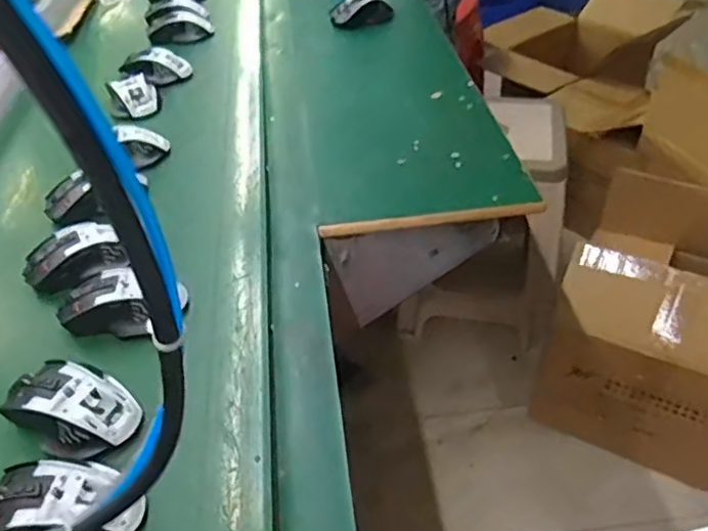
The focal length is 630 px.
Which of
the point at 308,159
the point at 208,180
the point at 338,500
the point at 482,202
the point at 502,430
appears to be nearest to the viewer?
the point at 338,500

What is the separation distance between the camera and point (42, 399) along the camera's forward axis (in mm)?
482

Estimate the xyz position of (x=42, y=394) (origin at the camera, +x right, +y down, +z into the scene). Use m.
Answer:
(-0.247, 0.103, 0.487)

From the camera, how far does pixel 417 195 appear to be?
27.99 inches

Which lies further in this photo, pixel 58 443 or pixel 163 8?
pixel 163 8

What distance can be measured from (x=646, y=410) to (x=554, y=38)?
152.8cm

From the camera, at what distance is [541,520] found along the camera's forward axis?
1.182m

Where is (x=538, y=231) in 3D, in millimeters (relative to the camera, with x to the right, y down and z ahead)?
(379, -67, 1315)

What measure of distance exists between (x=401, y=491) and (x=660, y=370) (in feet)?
1.747

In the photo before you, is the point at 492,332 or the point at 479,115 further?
the point at 492,332

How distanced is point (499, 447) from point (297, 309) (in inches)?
33.45

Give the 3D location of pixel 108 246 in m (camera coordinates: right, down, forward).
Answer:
(-0.250, -0.019, 0.636)

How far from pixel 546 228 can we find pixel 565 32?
121.5cm

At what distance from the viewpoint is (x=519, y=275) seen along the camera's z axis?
1.429 metres

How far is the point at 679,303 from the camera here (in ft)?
3.555

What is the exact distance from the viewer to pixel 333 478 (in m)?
0.451

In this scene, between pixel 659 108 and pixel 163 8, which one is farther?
pixel 659 108

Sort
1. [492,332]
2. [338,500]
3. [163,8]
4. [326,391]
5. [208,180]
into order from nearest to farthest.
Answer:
[338,500], [326,391], [208,180], [163,8], [492,332]

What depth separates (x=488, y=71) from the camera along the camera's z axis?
6.560 feet

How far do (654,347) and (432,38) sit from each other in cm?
64.2

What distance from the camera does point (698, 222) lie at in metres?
1.245

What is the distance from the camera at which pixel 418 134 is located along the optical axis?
0.813 m

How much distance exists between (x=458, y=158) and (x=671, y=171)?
2.888 ft
